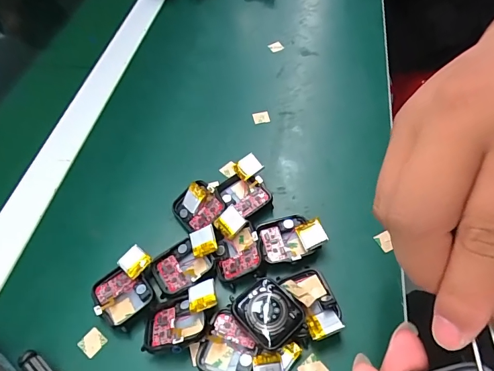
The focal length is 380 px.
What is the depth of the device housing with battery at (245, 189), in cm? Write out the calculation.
Opposite edges: (241, 159), (271, 206)
Physical size ≈ 4.7 cm
Apparent size = √((271 - 241)² + (206 - 159)²) = 56 px
Distance from the camera = focal length × physical size / apparent size = 380 × 4.7 / 56 = 31.9 cm
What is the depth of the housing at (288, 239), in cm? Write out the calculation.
Opposite edges: (261, 249), (325, 232)
Physical size ≈ 5.1 cm
Apparent size = √((325 - 261)² + (249 - 232)²) = 66 px
Distance from the camera = focal length × physical size / apparent size = 380 × 5.1 / 66 = 29.4 cm
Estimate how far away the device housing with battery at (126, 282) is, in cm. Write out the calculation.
Opposite edges: (148, 254), (96, 315)
Physical size ≈ 5.8 cm
Apparent size = √((148 - 96)² + (315 - 254)²) = 80 px
Distance from the camera = focal length × physical size / apparent size = 380 × 5.8 / 80 = 27.6 cm
